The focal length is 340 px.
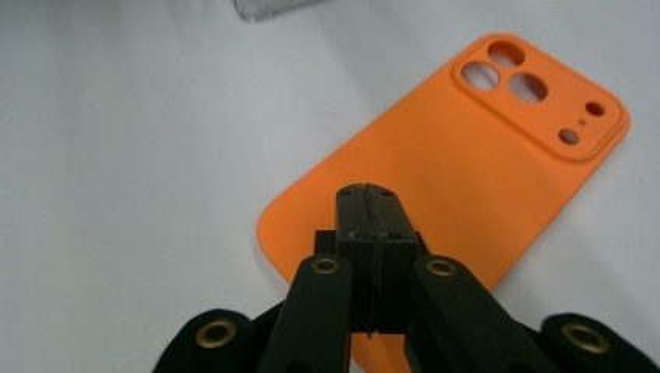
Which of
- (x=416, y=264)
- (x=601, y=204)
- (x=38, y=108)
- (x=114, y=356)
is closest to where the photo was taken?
(x=416, y=264)

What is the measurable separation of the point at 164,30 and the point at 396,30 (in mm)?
123

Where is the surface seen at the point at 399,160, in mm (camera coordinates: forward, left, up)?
(132, -27, 10)

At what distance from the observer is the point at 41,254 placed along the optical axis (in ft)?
0.425

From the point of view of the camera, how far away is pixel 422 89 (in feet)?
0.476

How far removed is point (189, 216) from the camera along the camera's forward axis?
0.135 metres

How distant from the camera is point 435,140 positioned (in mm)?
135

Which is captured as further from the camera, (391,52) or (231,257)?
(391,52)

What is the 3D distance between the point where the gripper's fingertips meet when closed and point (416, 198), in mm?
27

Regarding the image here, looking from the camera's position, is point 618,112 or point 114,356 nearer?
point 114,356

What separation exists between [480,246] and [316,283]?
3.05 inches

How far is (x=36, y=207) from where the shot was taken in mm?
137

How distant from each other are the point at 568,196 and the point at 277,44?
0.484ft

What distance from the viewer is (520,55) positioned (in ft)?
0.505

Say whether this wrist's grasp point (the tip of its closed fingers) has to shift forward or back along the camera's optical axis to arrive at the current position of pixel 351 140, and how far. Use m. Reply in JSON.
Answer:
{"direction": "forward", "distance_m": 0.023}

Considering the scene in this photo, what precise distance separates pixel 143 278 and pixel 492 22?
20.6cm

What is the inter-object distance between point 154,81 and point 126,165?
0.047 metres

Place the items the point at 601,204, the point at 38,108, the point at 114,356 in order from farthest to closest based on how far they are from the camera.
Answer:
the point at 38,108 > the point at 601,204 > the point at 114,356

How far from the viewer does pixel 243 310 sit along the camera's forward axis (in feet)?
0.396

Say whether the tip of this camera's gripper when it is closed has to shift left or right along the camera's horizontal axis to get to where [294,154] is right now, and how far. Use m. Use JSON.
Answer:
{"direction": "left", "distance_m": 0.024}

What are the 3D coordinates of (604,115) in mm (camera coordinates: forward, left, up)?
(138, -113, 29)

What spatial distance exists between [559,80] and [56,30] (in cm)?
25.1

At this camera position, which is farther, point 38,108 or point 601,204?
point 38,108

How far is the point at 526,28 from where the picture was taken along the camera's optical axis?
7.03 inches

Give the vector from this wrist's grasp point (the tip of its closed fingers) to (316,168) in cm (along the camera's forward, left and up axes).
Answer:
(1.9, 1.4, 1.3)

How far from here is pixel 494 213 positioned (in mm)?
123

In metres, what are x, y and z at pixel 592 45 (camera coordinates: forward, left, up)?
(0.173, -0.135, 0.073)
